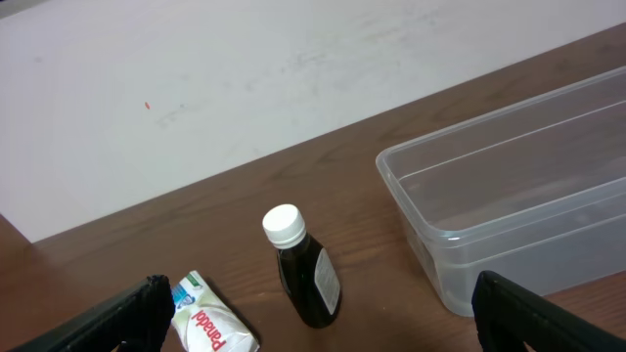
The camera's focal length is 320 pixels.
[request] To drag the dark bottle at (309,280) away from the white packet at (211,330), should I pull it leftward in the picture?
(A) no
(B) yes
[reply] (A) no
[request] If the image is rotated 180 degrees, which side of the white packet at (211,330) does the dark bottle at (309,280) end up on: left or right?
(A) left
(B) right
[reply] (A) left
